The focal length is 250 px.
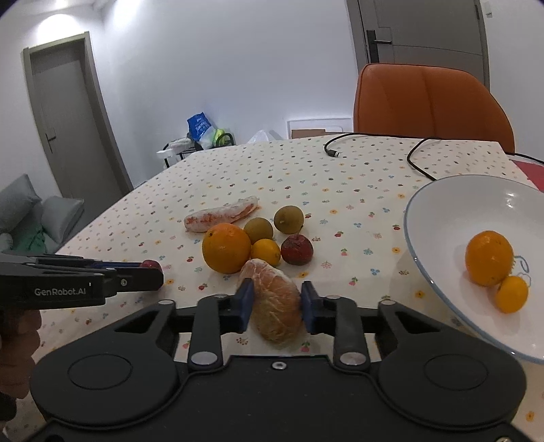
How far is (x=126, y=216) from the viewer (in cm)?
35.6

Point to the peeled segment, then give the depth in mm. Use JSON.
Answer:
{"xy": [273, 305], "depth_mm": 124}

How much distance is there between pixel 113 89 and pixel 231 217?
2.821 meters

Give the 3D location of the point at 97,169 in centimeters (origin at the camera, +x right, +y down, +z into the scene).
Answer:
(-192.9, -58.8, 214.3)

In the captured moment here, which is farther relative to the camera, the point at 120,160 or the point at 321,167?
the point at 120,160

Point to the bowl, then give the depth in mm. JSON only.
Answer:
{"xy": [441, 203], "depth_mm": 191}

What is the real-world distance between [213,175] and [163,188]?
9.7 centimetres

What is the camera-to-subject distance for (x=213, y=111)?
6.048 feet

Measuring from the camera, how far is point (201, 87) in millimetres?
1746

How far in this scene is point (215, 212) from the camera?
26.0 centimetres

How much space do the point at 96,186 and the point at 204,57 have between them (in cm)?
171.5

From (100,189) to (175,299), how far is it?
2.757 metres

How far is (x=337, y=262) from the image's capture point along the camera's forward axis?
0.643ft

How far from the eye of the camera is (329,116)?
5.193 feet

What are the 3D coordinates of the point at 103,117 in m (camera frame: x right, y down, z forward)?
(-1.822, -1.107, 1.996)

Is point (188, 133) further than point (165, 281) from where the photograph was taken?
Yes

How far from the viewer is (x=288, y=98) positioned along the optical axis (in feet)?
5.246

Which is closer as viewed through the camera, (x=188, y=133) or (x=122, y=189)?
(x=188, y=133)

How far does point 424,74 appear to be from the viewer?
1.643 feet
